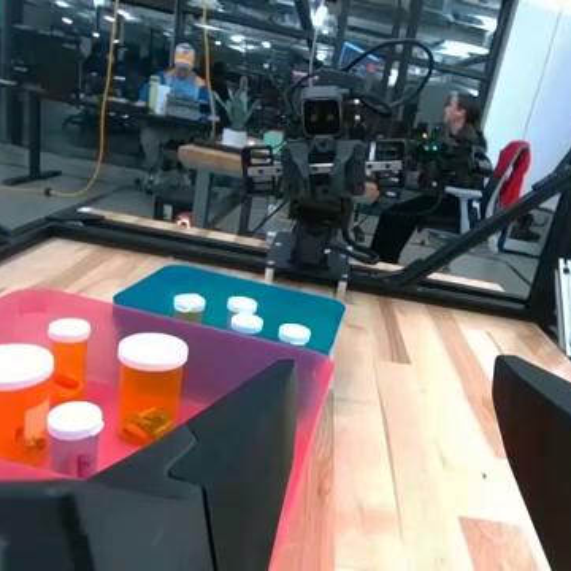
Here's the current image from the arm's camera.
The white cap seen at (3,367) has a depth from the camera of 29.6 centimetres.
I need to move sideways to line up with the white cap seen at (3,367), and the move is 20.9 centimetres to the left.
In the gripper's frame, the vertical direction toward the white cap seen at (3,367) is down.
